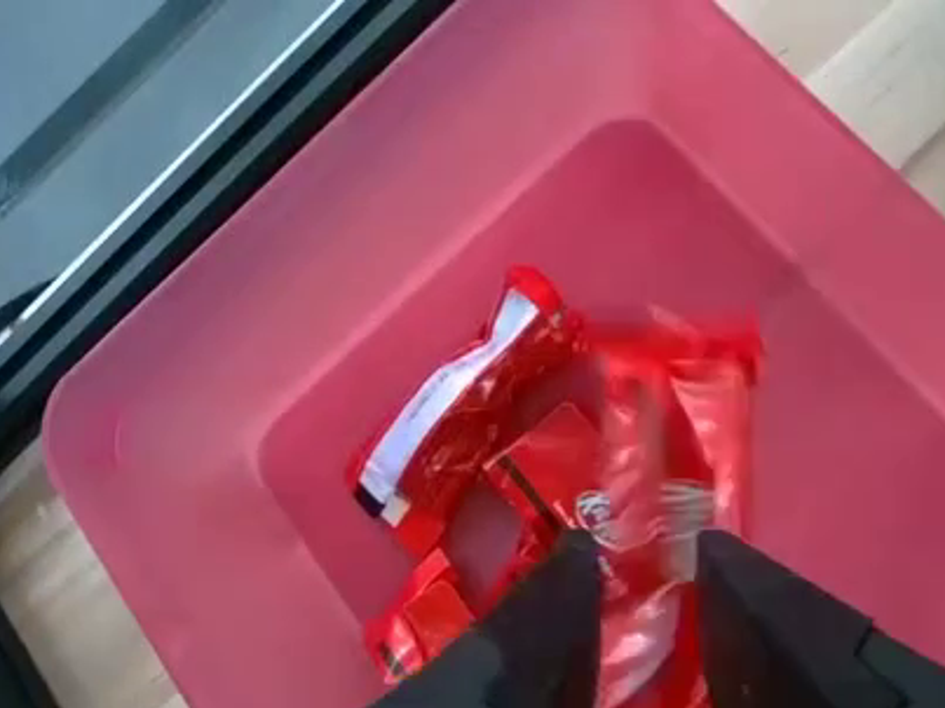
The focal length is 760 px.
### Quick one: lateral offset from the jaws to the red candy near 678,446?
11 mm right

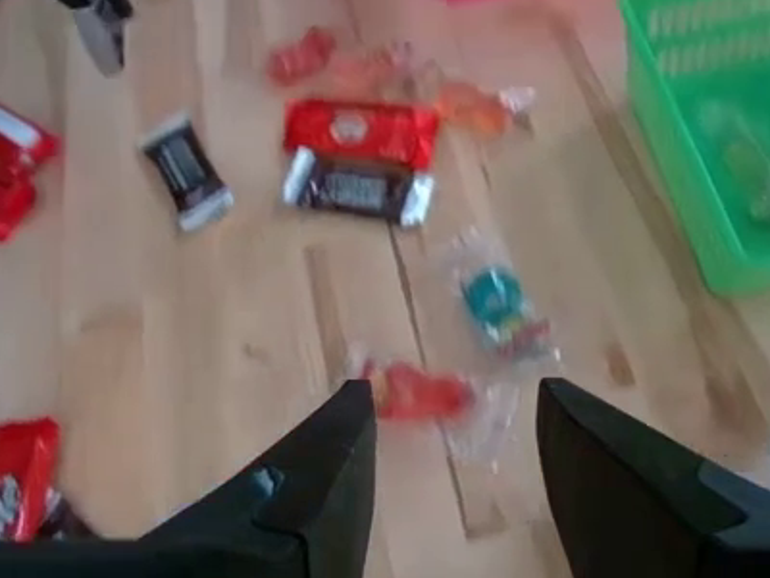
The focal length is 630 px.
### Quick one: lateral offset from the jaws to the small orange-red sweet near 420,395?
8 mm left

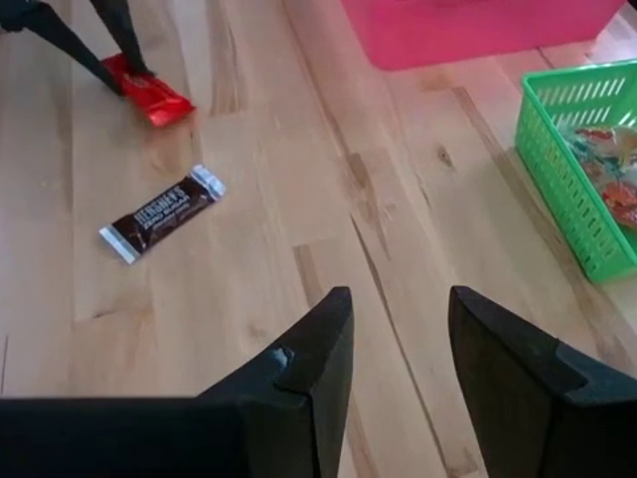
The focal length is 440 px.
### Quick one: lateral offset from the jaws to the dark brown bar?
145 mm left

